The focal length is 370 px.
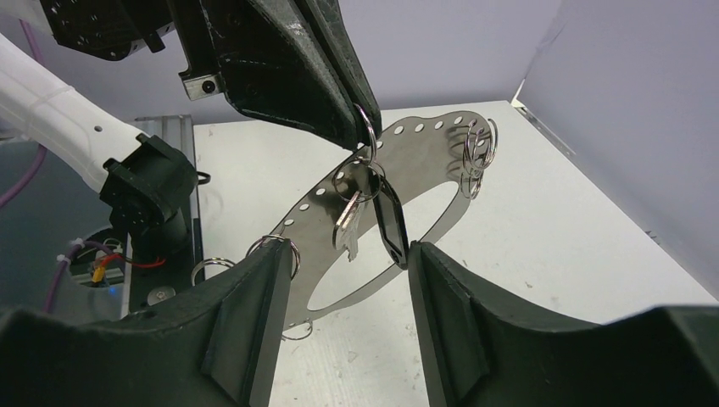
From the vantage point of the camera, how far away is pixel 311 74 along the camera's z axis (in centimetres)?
12.6

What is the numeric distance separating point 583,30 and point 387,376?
74.9 centimetres

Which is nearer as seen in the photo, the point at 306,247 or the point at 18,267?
the point at 306,247

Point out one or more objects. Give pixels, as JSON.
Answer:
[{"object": "silver oval keyring", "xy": [424, 136]}]

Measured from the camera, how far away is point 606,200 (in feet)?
2.210

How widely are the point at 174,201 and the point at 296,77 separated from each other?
12.16 inches

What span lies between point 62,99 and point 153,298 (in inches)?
8.91

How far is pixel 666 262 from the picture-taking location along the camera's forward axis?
0.584 meters

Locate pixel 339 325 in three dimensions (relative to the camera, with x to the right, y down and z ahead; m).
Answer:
(-0.021, 0.145, 0.437)

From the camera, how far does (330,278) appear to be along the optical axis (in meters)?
0.480

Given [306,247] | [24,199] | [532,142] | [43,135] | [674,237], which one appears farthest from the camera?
[532,142]

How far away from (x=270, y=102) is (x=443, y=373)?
124 mm

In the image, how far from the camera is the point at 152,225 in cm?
39.8

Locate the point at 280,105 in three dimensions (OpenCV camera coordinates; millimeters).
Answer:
(-32, -41, 155)

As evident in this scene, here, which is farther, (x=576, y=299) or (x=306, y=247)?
(x=576, y=299)

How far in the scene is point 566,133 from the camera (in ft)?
2.627

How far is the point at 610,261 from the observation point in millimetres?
568

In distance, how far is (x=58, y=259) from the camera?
435 millimetres
